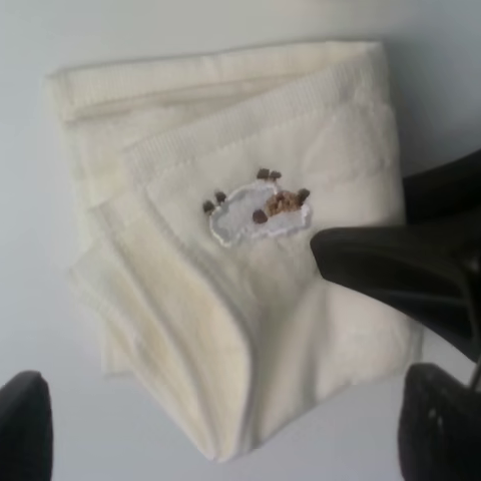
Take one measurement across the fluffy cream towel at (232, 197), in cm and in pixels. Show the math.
Actual span ≈ 16.5 cm
Opposite edges: (216, 55), (261, 442)
Span in the image = √((261 - 216)² + (442 - 55)²) = 390 px
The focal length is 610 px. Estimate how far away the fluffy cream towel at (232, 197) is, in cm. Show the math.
Distance = focal length × actual span / span in the image = 610 × 16.5 / 390 = 25.8 cm
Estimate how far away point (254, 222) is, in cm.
24.1
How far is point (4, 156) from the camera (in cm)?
25.1
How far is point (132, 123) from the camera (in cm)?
24.7
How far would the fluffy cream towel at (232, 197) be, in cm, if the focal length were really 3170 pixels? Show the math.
Distance = focal length × actual span / span in the image = 3170 × 16.5 / 390 = 134.1 cm
